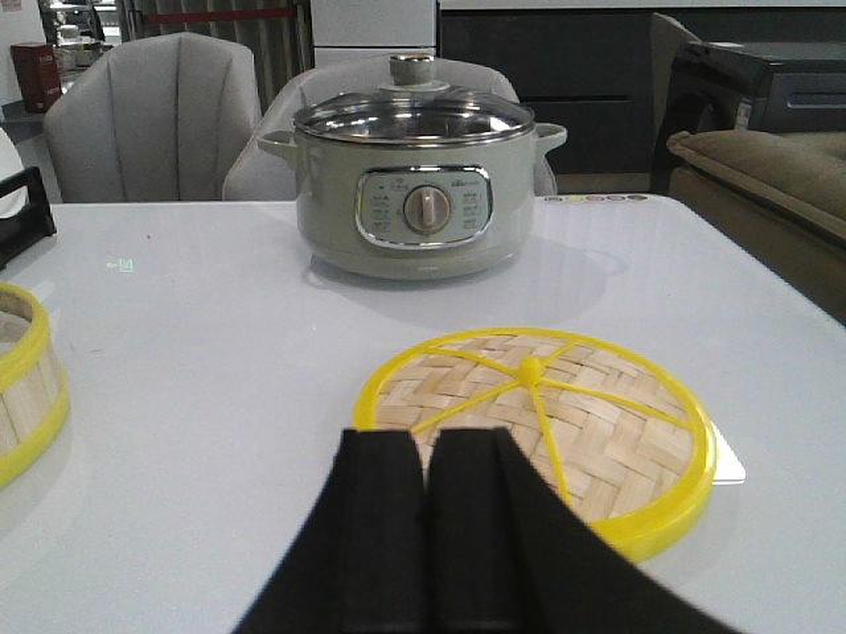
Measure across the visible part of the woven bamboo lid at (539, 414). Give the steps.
Actual span ≈ 21.3 cm
Opposite edges: (402, 353), (709, 490)
Span in the image = √((709 − 402)² + (490 − 353)²) = 336 px
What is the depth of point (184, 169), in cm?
151.1
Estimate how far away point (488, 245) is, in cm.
60.1
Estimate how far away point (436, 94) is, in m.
0.626
